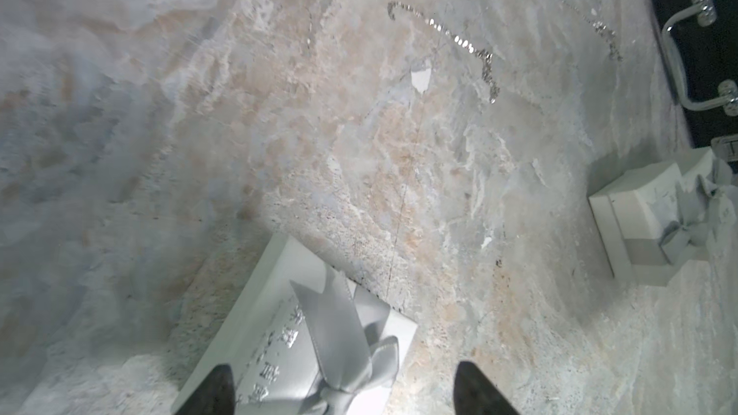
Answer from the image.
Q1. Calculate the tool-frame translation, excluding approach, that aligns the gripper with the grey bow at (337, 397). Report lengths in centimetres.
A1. The gripper should go 0.2 centimetres to the left and 3.7 centimetres down.

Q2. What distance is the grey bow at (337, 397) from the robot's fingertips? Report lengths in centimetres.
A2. Looks like 4.0 centimetres.

